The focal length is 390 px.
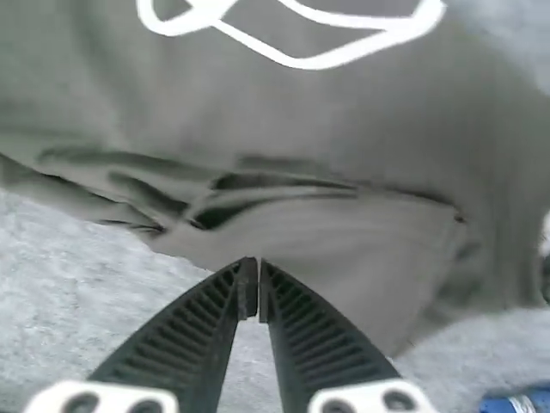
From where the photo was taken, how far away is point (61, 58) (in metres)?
0.151

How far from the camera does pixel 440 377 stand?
0.228 m

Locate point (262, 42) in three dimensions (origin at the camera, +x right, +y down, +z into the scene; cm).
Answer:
(-0.8, -6.2, 14.6)

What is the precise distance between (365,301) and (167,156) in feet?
0.376

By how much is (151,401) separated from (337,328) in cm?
4.6

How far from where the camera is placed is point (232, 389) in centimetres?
23.9

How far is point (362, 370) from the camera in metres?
0.085

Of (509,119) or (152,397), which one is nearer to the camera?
(152,397)

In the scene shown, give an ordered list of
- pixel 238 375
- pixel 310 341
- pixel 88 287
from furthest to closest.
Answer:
pixel 238 375
pixel 88 287
pixel 310 341

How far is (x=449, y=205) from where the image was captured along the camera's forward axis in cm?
16.9

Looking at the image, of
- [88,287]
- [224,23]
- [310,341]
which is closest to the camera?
[310,341]

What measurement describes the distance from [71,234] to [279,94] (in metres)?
0.123

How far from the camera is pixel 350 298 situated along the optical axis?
18.7cm

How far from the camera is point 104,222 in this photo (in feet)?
0.605

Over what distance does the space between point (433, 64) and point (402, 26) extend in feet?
0.072

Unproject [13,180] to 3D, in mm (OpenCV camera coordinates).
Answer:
(-119, -12, 172)

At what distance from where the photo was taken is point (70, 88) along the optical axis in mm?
157

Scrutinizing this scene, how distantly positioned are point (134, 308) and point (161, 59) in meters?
0.133

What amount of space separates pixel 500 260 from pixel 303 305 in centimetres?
11.4

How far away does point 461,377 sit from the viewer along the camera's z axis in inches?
8.99

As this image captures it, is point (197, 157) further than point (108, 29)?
Yes

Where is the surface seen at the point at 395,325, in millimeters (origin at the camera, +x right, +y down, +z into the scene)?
(56, 59, 192)

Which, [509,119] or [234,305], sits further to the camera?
[509,119]
